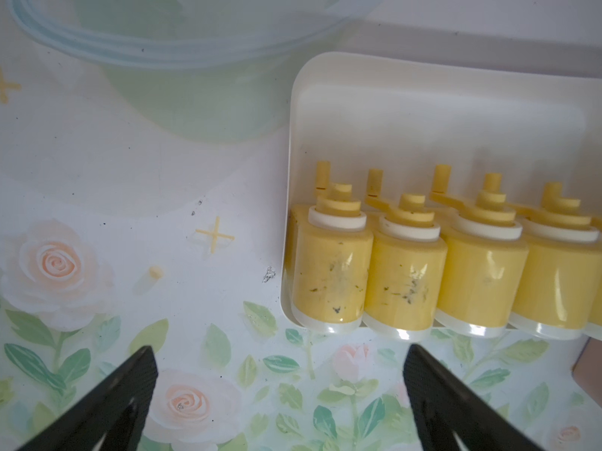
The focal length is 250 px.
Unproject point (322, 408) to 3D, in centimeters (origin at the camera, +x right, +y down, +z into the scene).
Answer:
(2.1, 18.4, 27.9)

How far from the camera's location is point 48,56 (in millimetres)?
169

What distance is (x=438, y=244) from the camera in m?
0.15

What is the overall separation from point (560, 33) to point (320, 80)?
0.20m

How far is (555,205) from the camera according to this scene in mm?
178

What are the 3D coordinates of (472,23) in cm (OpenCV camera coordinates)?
(13.2, -14.7, 20.2)

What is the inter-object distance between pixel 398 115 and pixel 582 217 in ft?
0.43

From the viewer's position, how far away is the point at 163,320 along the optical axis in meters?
0.23

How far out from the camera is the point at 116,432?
76 millimetres

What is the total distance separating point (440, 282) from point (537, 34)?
0.684ft

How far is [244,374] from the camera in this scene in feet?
0.84

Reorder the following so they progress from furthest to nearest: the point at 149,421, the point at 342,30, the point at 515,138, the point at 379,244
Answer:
the point at 149,421, the point at 515,138, the point at 342,30, the point at 379,244

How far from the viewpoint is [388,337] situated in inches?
6.34

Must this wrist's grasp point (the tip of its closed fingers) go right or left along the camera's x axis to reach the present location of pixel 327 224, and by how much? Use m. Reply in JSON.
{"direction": "right", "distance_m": 0.022}

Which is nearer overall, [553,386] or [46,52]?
[46,52]

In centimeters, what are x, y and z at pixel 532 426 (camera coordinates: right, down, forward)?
(26.8, 22.0, 32.2)

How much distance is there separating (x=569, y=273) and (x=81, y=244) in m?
0.35

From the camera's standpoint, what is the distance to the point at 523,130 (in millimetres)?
228

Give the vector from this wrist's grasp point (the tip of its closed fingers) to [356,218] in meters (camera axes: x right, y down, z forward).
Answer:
(0.039, -0.052, 0.054)

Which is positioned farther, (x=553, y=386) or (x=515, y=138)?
(x=553, y=386)

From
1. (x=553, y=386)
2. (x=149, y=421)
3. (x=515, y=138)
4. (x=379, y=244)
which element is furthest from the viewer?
(x=553, y=386)

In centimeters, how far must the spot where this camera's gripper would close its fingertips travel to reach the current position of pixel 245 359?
18.1

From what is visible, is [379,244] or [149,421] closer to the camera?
[379,244]

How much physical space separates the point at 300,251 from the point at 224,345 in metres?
0.15

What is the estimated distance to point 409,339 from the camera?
0.525 ft

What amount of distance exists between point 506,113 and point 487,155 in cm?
3.4

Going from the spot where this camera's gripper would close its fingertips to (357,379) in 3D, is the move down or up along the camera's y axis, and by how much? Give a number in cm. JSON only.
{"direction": "down", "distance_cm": 10.3}
